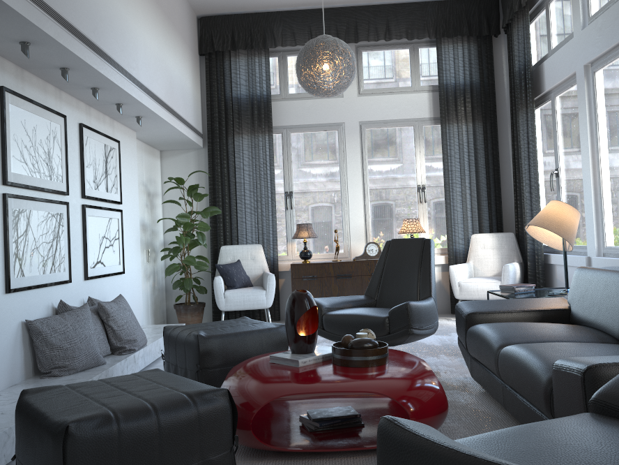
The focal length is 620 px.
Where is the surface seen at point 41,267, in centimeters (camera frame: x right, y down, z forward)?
(-156, 20, 356)

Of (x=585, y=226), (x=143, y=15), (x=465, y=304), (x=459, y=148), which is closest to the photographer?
(x=465, y=304)

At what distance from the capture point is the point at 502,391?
2787 mm

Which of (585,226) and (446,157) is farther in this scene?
(446,157)

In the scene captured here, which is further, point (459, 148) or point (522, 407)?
point (459, 148)

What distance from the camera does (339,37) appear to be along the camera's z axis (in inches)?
254

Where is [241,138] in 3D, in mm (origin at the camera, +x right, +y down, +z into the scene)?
(-727, -1003, 6568)

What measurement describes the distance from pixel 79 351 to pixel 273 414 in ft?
4.18

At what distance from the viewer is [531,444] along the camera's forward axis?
138 centimetres

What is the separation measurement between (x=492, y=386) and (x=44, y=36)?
2.73 metres

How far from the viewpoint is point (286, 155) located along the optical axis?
21.8ft

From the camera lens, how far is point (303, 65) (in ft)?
16.4

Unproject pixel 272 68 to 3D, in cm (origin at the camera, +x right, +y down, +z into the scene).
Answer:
(-40, -179, 670)

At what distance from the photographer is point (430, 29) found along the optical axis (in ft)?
21.3

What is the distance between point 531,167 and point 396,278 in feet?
7.38

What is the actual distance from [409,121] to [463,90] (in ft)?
2.10

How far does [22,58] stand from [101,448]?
240 centimetres

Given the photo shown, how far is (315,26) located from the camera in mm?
6492

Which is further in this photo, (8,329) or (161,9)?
(161,9)

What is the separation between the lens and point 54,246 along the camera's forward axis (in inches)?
147

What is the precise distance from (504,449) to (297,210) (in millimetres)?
5389

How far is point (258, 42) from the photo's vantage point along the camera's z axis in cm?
649

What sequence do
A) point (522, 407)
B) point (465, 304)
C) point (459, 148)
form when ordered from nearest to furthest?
point (522, 407) < point (465, 304) < point (459, 148)
